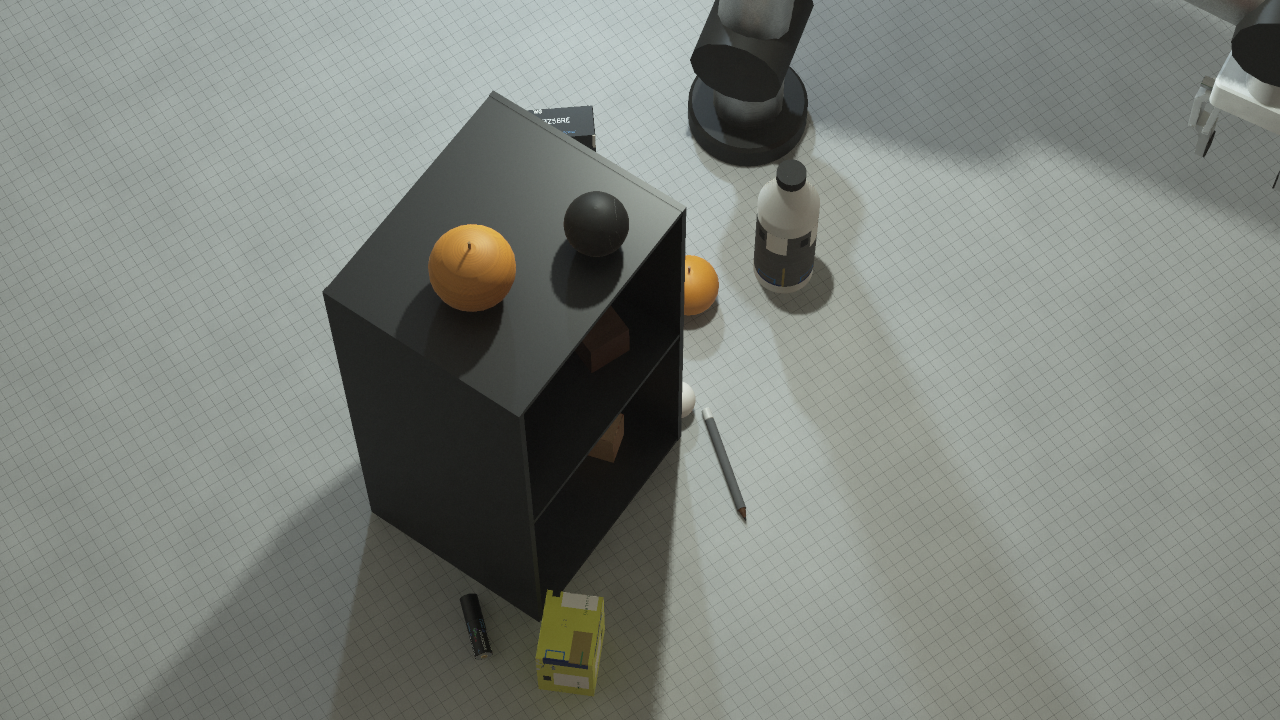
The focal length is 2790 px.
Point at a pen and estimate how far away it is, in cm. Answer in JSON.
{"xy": [724, 462], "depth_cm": 284.9}
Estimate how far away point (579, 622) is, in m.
2.689
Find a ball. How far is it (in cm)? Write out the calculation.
Pixel: (596, 224)
Edges: (596, 191), (596, 256)
Size in the image = 256 − 191 = 65 px
Physical size ≈ 5.6 cm
Depth = focal length × physical size ÷ size in the image = 2790 × 5.6 ÷ 65 = 240.4 cm
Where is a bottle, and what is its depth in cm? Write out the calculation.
Pixel: (786, 229)
Edges: (756, 223), (817, 229)
Size in the image = √((817 − 756)² + (229 − 223)²) = 61 px
Physical size ≈ 6.2 cm
Depth = focal length × physical size ÷ size in the image = 2790 × 6.2 ÷ 61 = 283.6 cm
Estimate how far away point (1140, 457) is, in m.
2.861
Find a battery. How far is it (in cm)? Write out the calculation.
Pixel: (476, 626)
Edges: (467, 594), (484, 658)
Size in the image = √((484 − 467)² + (658 − 594)²) = 66 px
Physical size ≈ 6.9 cm
Depth = focal length × physical size ÷ size in the image = 2790 × 6.9 ÷ 66 = 291.7 cm
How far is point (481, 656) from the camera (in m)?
2.754
